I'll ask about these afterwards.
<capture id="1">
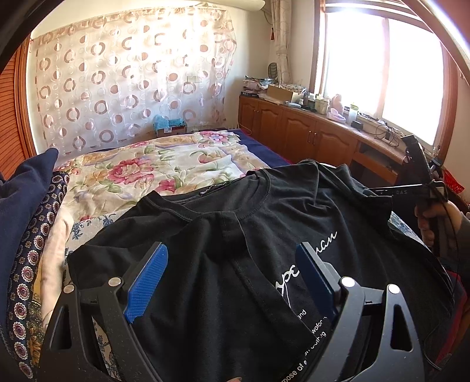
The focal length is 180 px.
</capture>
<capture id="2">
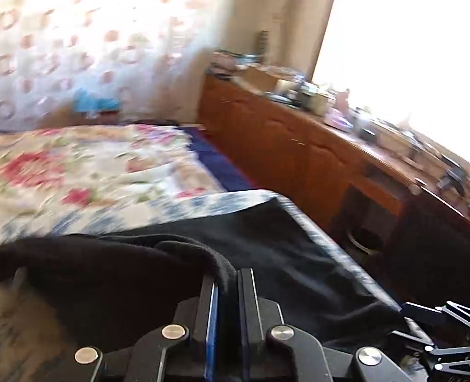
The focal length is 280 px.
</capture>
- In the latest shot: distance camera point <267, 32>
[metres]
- roughly 1.90 meters
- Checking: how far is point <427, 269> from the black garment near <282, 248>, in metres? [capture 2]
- roughly 0.61 meters
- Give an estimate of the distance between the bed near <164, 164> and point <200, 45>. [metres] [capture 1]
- roughly 1.40 meters
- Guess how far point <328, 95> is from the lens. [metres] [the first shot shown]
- roughly 1.36 meters
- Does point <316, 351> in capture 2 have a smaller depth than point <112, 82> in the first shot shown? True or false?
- true
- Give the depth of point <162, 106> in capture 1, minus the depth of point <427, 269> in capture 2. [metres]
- 0.86 meters
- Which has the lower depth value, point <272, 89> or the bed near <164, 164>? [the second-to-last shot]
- the bed near <164, 164>
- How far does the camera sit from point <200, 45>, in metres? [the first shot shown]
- roughly 1.29 meters
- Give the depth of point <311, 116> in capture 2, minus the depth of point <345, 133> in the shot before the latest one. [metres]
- 0.52 meters
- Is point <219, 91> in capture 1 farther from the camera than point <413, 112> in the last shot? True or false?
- true
